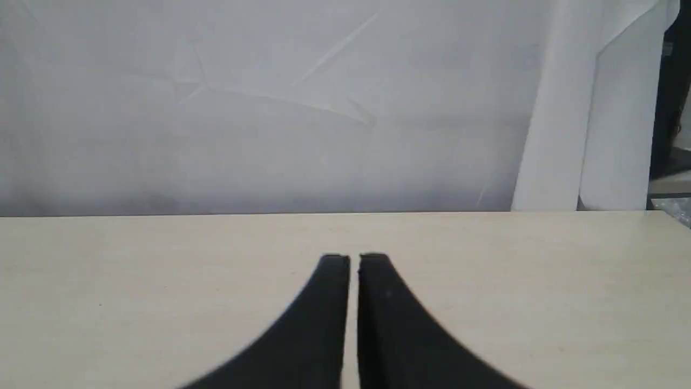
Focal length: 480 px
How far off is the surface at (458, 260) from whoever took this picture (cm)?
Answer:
57.7 centimeters.
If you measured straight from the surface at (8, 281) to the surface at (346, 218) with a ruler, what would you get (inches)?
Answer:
~15.9 inches
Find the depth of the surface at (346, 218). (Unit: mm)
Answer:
Estimated at 687 millimeters.
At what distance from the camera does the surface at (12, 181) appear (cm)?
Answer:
Its depth is about 70.9 centimeters.
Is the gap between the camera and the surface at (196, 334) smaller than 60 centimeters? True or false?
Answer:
True
